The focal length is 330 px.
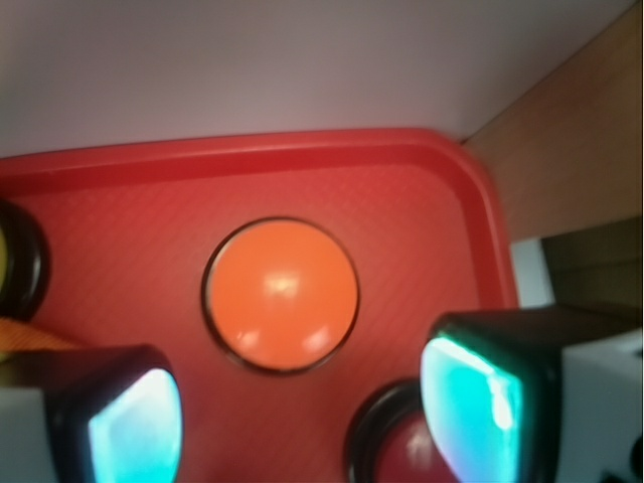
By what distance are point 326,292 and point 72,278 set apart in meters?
0.138

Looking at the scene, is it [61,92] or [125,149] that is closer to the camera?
[61,92]

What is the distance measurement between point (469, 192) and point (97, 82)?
206 mm

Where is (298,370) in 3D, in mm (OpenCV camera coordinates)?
(-4, 60, 160)

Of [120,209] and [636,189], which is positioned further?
[120,209]

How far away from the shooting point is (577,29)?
4.92 inches

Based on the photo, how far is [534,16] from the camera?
0.395ft

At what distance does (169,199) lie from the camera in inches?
7.36

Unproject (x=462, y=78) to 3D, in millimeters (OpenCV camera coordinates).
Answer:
(77, -82, 157)

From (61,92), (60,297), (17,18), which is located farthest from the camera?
(60,297)

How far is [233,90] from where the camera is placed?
151mm

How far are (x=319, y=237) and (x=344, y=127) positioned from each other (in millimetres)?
71

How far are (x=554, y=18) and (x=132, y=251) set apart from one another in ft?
0.745

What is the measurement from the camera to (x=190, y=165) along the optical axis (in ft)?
0.609

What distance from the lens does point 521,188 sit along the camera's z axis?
7.10 inches

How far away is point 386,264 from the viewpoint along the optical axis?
0.651 ft

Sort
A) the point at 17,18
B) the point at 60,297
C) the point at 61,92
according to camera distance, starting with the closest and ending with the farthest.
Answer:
1. the point at 17,18
2. the point at 61,92
3. the point at 60,297

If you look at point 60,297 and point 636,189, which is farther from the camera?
point 60,297

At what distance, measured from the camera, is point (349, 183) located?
0.666 ft

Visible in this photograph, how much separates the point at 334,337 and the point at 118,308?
4.57 inches

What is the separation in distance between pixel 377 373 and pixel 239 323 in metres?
0.087

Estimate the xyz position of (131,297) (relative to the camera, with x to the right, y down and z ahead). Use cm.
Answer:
(-9.4, 2.8, 17.6)

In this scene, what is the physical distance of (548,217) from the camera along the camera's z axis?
166mm
